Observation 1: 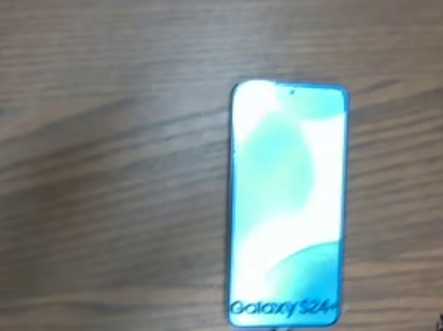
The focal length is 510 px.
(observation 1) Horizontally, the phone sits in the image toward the right.
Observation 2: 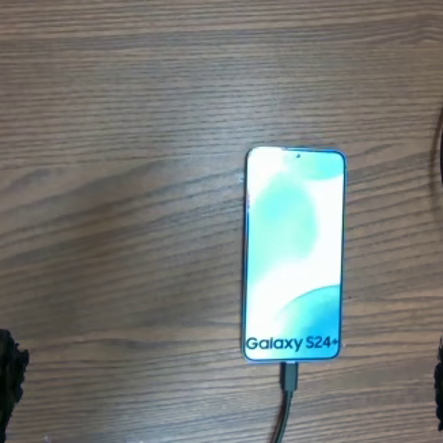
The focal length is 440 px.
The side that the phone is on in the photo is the right.
